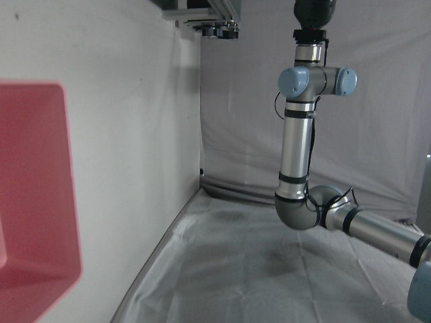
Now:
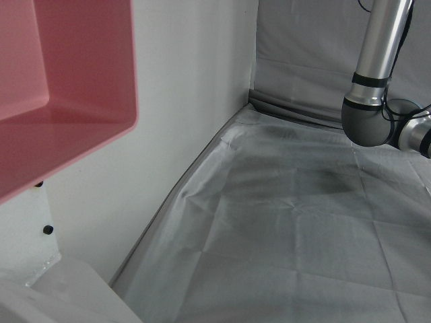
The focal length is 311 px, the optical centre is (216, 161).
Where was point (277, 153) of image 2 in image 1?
[227, 239]
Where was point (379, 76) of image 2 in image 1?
[298, 175]
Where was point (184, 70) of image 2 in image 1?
[132, 187]
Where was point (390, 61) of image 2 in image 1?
[305, 162]
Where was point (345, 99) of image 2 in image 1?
[276, 193]
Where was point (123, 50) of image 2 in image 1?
[68, 224]
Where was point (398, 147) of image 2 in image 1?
[326, 227]
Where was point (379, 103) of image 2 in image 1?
[303, 196]
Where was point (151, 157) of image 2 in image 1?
[103, 273]
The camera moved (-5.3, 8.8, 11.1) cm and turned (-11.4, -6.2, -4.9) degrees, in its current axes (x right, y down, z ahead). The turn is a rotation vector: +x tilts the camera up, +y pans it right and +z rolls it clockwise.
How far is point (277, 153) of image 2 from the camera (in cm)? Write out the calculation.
Same point in image 1: (227, 239)
Lens distortion: small
Without the rotation = (227, 239) rotated by (11.4, 6.2, 4.9) degrees = (256, 178)
Shift in y = 178 - 153 = 25 px
Pixels from centre = 178 - 161 = 17 px
Depth = (focal length × move down - pixels from centre × move ahead) / shift = (311 × 8.8 - 17 × 11.1) / 25 = (2736.8 - 188.7) / 25 = 2548.1 / 25 = 101.9 cm
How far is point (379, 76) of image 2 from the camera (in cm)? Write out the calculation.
Same point in image 1: (298, 175)
Lens distortion: small
Without the rotation = (298, 175) rotated by (11.4, 6.2, 4.9) degrees = (337, 121)
Shift in y = 121 - 76 = 45 px
Pixels from centre = 121 - 161 = -40 px
Depth = (focal length × move down - pixels from centre × move ahead) / shift = (311 × 8.8 - (-40) × 11.1) / 45 = (2736.8 - (-444)) / 45 = 3180.8 / 45 = 70.7 cm
